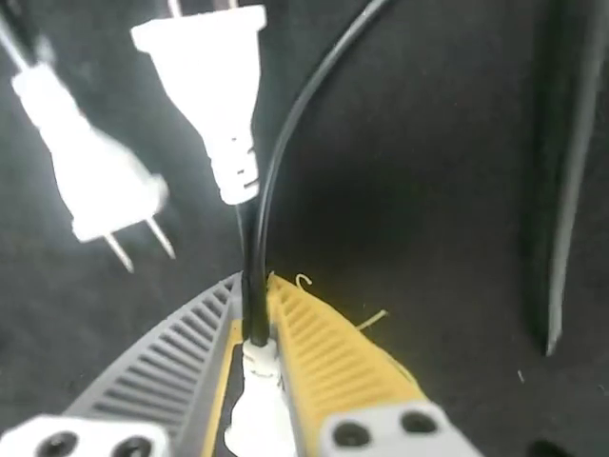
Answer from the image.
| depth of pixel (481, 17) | 9.3 centimeters |
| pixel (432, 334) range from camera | 14.5 centimeters |
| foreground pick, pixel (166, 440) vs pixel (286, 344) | pixel (166, 440) |
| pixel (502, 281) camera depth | 13.2 centimeters |
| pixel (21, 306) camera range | 14.1 centimeters |
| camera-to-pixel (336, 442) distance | 7.3 centimeters |
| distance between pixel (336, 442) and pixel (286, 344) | 3.2 centimeters |
